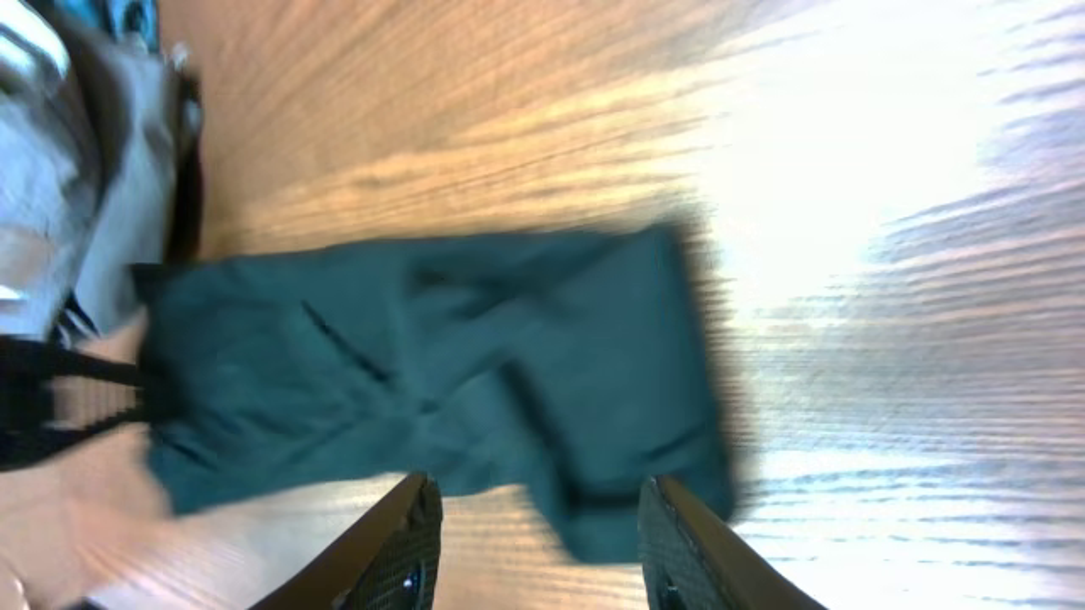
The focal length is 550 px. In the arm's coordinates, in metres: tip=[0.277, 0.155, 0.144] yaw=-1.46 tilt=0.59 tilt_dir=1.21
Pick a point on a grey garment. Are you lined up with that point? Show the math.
Grey garment: at (89, 175)
Where the gripper would land: (734, 332)
Error right in the picture ≈ -0.429 m
Error up in the picture ≈ 0.072 m
Picture right, in the arm's axes = (cos(yaw), sin(yaw)) = (cos(-1.46), sin(-1.46)) = (0.111, -0.994)
Picture up, in the arm's axes = (-sin(yaw), cos(yaw)) = (0.994, 0.111)
Move = error right * picture right + error up * picture up = -0.429 * (0.111, -0.994) + 0.072 * (0.994, 0.111) = (0.024, 0.434) m
Target = tip + move = (0.277, 0.155) + (0.024, 0.434) = (0.301, 0.589) m
Length of the move = sqrt(0.024^2 + 0.434^2) = 0.435 m
Lined up (within 0.02 m)? 0.435 >= 0.02, so no
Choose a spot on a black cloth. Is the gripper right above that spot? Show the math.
Black cloth: at (480, 358)
Where the gripper would land: (734, 332)
Error right in the picture ≈ -0.119 m
Error up in the picture ≈ -0.025 m
Picture right, in the arm's axes = (cos(yaw), sin(yaw)) = (cos(-1.46), sin(-1.46)) = (0.111, -0.994)
Picture up, in the arm's axes = (-sin(yaw), cos(yaw)) = (0.994, 0.111)
Move = error right * picture right + error up * picture up = -0.119 * (0.111, -0.994) + (-0.025) * (0.994, 0.111) = (-0.038, 0.116) m
Target = tip + move = (0.277, 0.155) + (-0.038, 0.116) = (0.239, 0.271) m
Length of the move = sqrt((-0.038)^2 + 0.116^2) = 0.122 m
Lined up (within 0.02 m)? 0.122 >= 0.02, so no
